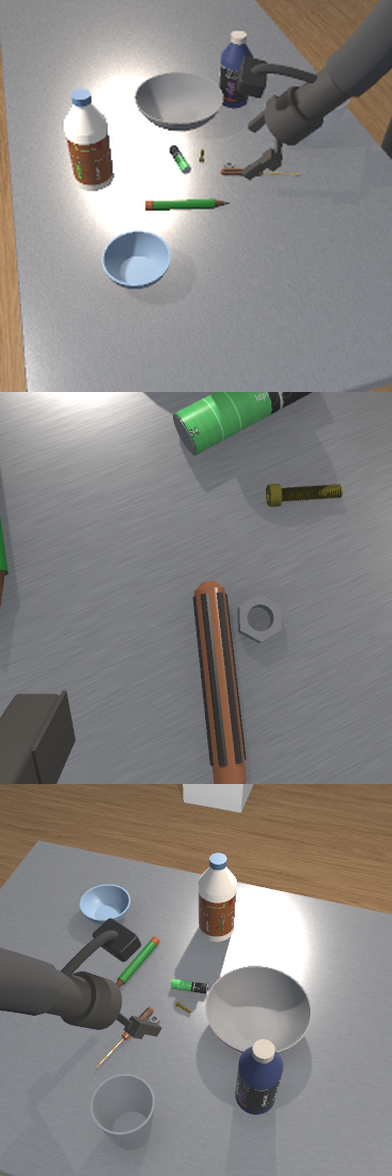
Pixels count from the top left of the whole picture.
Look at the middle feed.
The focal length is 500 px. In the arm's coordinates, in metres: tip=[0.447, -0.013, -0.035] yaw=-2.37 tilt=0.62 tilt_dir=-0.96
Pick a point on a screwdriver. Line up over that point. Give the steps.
Screwdriver: at (221, 700)
Where the gripper would land if lowered vertically: (233, 704)
Error right in the image ≈ -0.004 m
Error up in the image ≈ 0.001 m
Image right, in the arm's axes = (cos(yaw), sin(yaw)) = (cos(-2.37), sin(-2.37)) = (-0.717, -0.697)
Image up, in the arm's axes = (-sin(yaw), cos(yaw)) = (0.697, -0.717)
Move = error right × image right + error up × image up = -0.004 × (-0.717, -0.697) + 0.001 × (0.697, -0.717) = (0.004, 0.002) m
Target = tip + move = (0.447, -0.013) + (0.004, 0.002) = (0.451, -0.011) m
Length of the move = √(0.004² + 0.002²) = 0.004 m
Already lined up (within 0.02 m)? 0.004 < 0.02, so yes
